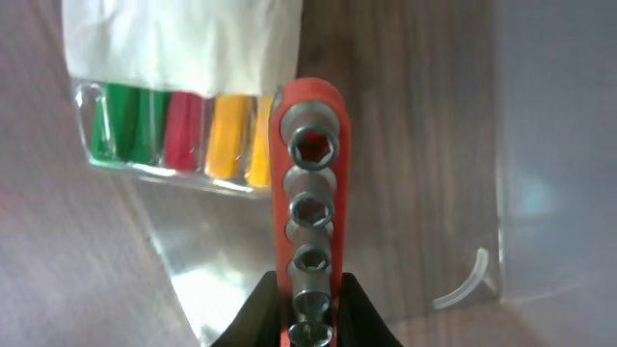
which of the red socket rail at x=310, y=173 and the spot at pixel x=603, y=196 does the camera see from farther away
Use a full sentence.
Comparing how far the red socket rail at x=310, y=173 and the spot at pixel x=603, y=196 are from the camera, the farther is the spot at pixel x=603, y=196.
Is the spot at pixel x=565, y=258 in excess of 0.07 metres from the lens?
Yes
